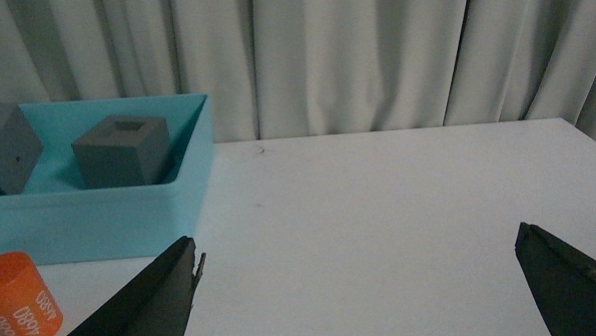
Prompt: Is the blue box at column 94, row 233 rightward of where the gripper currently is? True or false?
Response: false

Prompt: What is the lateral distance, with direction, from the gripper tips to the orange cylinder at column 23, row 313? Reply in plain English.
Response: 256 mm to the left or so.

